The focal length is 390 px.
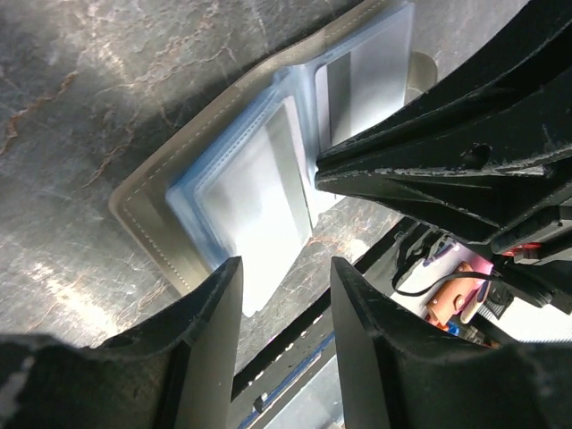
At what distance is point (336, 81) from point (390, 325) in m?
0.114

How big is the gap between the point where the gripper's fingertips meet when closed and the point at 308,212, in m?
0.049

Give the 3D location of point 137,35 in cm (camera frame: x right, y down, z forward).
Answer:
(-4.1, -4.9, 10.7)

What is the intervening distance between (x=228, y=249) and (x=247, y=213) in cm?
1.6

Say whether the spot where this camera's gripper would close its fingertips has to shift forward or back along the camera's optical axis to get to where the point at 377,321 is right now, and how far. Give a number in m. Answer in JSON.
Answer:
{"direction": "back", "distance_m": 0.064}

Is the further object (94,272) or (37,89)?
(94,272)

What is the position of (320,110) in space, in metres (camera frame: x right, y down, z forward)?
(0.015, -0.044, 0.162)

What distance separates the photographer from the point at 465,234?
16.7cm

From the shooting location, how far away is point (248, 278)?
0.565 feet

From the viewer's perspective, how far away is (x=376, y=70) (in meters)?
0.180

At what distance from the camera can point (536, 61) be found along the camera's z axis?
108 millimetres

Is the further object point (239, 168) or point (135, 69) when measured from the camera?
point (239, 168)

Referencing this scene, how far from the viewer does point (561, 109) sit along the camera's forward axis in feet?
0.310

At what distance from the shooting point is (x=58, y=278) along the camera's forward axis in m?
0.132

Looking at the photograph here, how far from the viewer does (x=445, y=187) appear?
153 millimetres

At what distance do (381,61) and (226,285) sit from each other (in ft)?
0.425

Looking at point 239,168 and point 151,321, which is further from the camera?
point 239,168

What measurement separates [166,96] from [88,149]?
2.9 centimetres

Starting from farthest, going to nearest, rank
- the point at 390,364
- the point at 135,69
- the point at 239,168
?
1. the point at 239,168
2. the point at 135,69
3. the point at 390,364

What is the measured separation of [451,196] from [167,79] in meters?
0.113

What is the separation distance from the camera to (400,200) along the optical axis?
0.576 feet

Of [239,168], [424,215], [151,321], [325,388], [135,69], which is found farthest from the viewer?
[325,388]

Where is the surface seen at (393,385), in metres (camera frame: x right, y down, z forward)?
(0.017, 0.026, 0.059)

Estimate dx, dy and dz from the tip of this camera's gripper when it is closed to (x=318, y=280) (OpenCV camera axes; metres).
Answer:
(0.024, 0.030, 0.140)

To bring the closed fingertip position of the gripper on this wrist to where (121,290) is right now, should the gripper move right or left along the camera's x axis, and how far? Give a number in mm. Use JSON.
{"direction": "left", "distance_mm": 66}

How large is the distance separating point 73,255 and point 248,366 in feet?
0.650

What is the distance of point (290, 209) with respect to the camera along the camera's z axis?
0.583 ft
